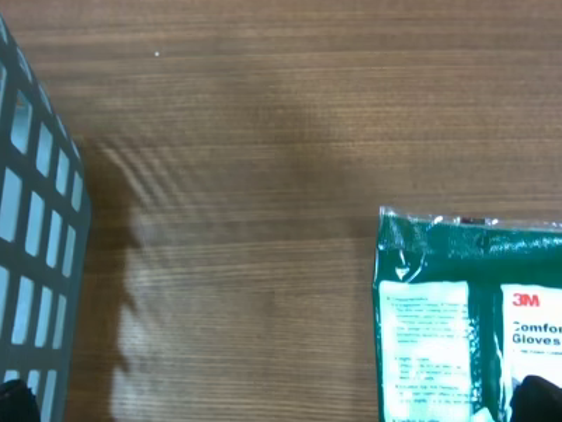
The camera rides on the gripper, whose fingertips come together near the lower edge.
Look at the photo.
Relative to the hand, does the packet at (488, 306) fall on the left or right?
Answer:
right
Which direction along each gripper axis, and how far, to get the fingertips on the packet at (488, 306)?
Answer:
12.5 cm right; 7.8 cm down; 15.2 cm forward
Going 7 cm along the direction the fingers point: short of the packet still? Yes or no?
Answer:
yes
